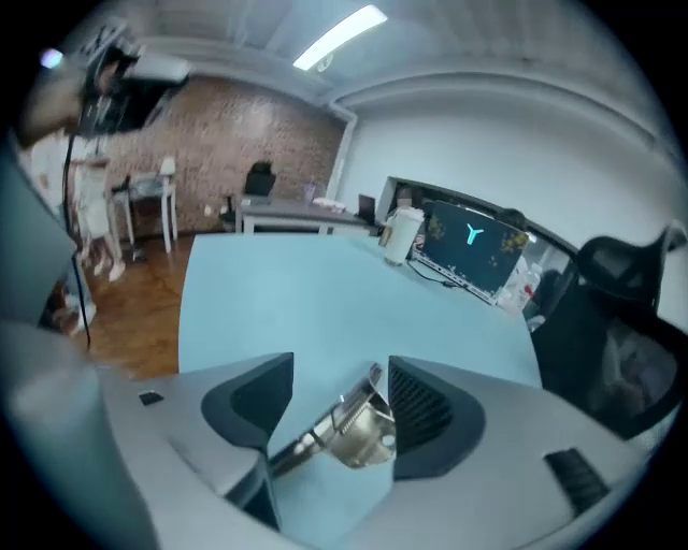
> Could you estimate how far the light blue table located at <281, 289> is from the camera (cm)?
Depth: 28.1cm.
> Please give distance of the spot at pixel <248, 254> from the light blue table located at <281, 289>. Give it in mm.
I get 158mm.
